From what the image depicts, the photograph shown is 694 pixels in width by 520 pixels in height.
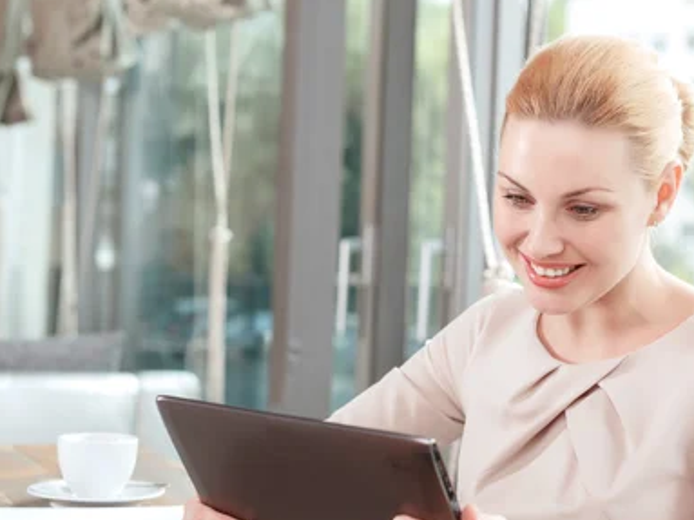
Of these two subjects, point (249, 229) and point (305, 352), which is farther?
point (249, 229)

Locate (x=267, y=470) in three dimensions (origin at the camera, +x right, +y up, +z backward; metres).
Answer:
(-0.06, -0.17, -1.11)

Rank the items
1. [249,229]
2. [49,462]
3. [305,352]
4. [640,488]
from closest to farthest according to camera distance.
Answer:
1. [640,488]
2. [49,462]
3. [305,352]
4. [249,229]

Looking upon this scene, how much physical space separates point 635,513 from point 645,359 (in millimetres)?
158

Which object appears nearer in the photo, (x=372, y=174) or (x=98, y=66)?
(x=372, y=174)

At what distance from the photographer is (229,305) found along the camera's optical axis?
4.16 m

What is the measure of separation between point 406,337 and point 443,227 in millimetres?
255

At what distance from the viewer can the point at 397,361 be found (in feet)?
9.15

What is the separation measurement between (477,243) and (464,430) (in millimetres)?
1055

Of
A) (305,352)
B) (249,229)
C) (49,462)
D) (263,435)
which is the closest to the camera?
(263,435)

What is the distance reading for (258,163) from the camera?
4073mm

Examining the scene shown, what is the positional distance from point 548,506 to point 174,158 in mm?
3491

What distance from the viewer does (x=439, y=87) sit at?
9.62 ft

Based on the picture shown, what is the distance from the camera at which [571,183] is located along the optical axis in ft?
4.39

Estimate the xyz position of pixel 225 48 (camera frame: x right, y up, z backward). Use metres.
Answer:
(-0.38, 0.66, -4.34)

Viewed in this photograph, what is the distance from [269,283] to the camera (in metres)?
4.03

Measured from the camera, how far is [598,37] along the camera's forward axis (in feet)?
4.60

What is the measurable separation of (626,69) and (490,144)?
1154 millimetres

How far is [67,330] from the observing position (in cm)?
537

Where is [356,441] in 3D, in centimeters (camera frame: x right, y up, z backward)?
(1, -13, -100)

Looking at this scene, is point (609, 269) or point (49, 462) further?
point (49, 462)

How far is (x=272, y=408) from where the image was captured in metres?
2.63

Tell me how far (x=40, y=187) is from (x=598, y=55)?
5.12 meters
